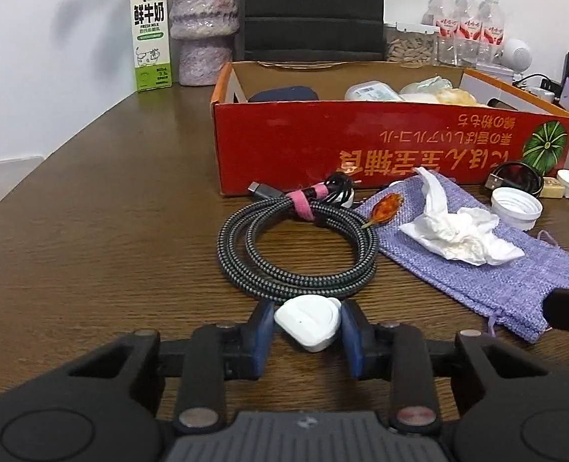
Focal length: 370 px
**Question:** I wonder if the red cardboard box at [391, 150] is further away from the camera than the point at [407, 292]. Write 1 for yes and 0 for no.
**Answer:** 1

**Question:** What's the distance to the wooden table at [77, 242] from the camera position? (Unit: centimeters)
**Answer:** 23.7cm.

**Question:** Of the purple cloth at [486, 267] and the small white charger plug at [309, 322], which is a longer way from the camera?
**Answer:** The purple cloth.

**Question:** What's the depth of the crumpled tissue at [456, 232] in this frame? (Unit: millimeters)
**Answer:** 196mm.

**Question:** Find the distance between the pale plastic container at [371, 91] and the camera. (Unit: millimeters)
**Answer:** 289mm.

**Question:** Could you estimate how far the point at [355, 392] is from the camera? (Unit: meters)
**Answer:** 0.142m.

